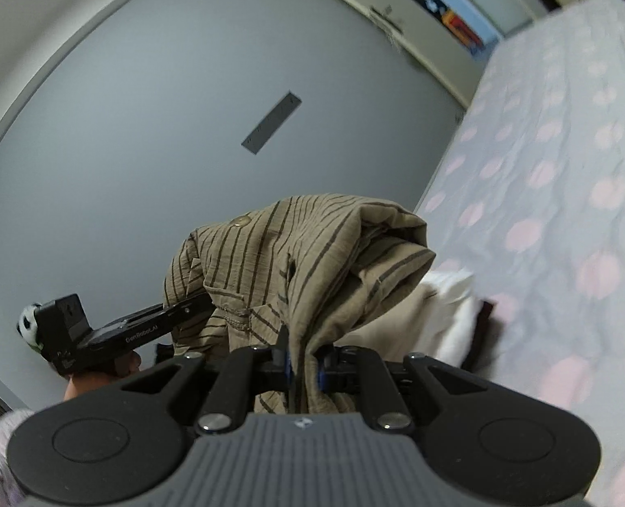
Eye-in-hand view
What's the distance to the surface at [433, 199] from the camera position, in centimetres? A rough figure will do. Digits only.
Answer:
81
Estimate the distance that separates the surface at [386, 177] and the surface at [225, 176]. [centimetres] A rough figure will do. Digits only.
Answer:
90
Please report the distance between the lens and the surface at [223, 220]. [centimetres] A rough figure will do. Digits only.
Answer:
140
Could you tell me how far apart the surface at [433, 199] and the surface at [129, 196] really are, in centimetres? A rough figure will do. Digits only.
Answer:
128
